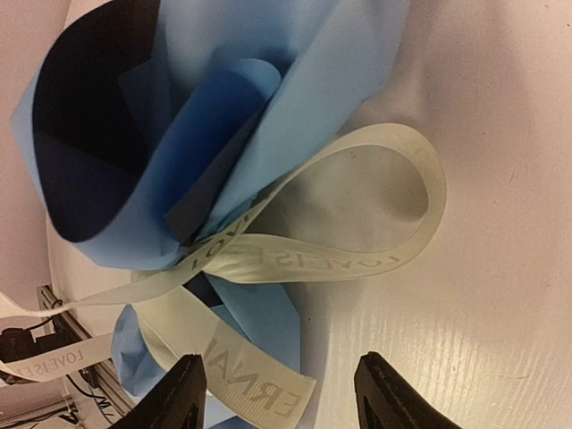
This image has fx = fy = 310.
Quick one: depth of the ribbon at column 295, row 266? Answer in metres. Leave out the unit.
0.137
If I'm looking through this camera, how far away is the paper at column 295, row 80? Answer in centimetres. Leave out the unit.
7.3
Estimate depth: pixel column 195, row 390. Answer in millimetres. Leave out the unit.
76
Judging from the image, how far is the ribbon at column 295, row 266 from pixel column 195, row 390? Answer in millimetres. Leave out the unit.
74
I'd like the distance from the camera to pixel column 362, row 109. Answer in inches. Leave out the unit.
5.5
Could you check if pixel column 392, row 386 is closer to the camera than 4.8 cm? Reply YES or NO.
NO
